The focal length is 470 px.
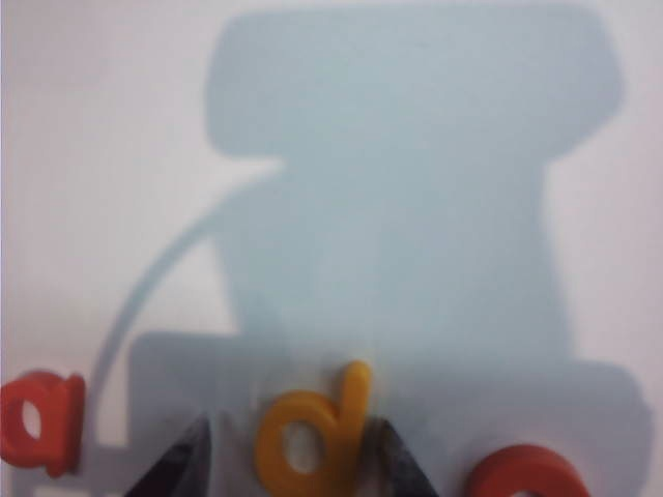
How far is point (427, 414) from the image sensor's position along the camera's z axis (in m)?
0.101

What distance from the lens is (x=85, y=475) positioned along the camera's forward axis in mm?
114

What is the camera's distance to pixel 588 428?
97 millimetres

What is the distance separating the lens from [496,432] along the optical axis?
0.326ft

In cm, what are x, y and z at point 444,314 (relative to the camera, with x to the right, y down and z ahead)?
(2.2, 1.4, 9.8)

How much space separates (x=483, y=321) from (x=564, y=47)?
55mm

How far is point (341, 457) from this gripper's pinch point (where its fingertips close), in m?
0.013

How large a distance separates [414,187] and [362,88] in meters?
0.023

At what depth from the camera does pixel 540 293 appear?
9.5 cm

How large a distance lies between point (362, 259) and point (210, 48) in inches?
2.14

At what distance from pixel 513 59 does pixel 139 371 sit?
0.341 feet

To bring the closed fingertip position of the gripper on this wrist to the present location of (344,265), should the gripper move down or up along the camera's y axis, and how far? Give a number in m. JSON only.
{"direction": "up", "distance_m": 0.033}

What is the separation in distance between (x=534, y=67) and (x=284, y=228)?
0.192 feet

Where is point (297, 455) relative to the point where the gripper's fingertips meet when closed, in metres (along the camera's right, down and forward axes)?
(0.000, 0.009, 0.010)

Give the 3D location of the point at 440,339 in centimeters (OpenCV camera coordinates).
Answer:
(2.2, 1.9, 9.9)

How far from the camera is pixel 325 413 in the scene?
10.0 centimetres

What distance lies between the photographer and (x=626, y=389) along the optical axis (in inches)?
3.74

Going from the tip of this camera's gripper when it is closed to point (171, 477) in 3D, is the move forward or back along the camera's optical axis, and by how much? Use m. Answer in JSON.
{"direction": "back", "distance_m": 0.018}

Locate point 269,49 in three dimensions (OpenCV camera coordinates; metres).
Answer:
(-0.014, -0.041, 0.097)

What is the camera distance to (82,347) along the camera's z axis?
0.362 ft

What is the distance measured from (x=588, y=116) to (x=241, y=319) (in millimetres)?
82

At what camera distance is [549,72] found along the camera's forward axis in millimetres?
91
